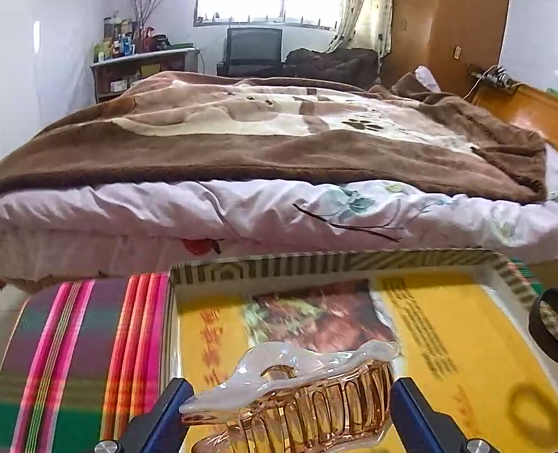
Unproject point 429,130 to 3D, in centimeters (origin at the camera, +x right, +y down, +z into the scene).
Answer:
(61.0, -42.9, 121.3)

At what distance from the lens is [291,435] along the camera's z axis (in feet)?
0.31

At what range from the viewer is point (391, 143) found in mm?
872

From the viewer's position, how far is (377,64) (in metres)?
2.26

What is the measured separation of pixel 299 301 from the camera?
0.26 m

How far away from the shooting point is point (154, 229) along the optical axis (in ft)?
1.68

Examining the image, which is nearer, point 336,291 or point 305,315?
point 305,315

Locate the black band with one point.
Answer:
[556, 333]

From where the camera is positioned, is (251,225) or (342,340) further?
(251,225)

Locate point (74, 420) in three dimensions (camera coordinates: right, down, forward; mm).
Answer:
(-141, 120, 156)

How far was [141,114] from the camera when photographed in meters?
0.74

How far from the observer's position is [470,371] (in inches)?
8.00

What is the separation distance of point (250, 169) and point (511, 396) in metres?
0.53

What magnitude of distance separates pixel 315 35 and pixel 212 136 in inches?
84.38

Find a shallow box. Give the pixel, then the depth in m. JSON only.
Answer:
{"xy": [329, 264], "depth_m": 0.271}

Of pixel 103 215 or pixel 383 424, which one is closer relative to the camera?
pixel 383 424

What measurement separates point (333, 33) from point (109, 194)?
2.52 metres

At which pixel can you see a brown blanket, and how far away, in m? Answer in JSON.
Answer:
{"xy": [276, 138], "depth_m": 0.777}

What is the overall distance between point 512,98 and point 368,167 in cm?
158.9

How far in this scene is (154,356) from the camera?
0.21 m
